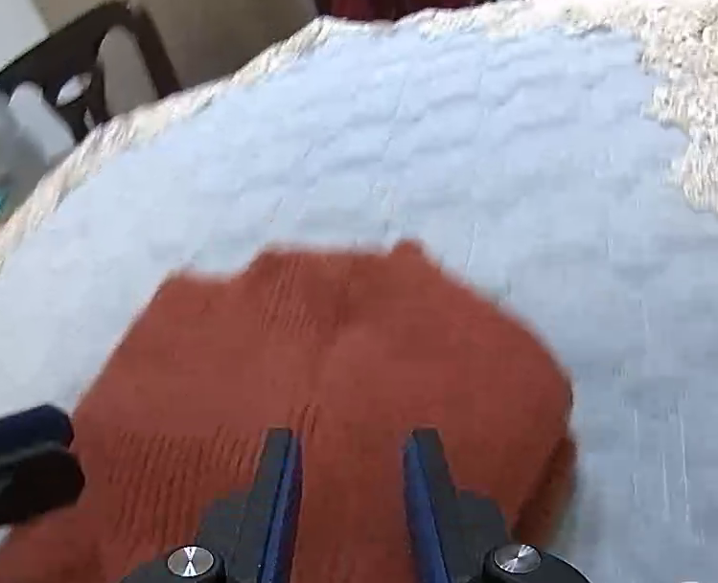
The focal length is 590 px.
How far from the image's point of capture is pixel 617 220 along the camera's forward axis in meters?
0.235

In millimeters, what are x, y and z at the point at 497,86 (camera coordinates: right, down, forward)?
(94, -139, 376)

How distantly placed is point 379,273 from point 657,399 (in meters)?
0.108

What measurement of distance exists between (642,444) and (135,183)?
1.549ft

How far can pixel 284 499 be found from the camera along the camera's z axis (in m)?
0.097

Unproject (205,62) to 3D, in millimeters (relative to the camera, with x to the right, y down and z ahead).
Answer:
(-341, -514, 1223)

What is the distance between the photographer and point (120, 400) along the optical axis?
0.703ft

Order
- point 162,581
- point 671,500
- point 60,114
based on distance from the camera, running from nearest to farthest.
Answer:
point 162,581
point 671,500
point 60,114

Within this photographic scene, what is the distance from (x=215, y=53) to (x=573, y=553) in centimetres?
127.1

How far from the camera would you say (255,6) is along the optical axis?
1.114 meters

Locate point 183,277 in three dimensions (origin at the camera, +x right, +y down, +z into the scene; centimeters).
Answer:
(-8.7, -0.7, 28.4)

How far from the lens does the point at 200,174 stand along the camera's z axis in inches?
17.83

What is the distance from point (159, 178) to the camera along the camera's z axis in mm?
488

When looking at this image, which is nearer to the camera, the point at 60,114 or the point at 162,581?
the point at 162,581

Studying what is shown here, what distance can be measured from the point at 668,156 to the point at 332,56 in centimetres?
38.9

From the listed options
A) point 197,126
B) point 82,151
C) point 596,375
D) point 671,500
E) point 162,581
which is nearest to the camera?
point 162,581

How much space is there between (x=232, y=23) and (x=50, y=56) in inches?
16.20

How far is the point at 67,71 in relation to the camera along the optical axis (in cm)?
90.4

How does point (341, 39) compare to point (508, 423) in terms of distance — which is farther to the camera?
point (341, 39)

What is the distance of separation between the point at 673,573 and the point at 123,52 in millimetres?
1043

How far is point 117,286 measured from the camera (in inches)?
14.44

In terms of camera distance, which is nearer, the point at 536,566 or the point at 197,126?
the point at 536,566

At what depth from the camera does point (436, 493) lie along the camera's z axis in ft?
0.315
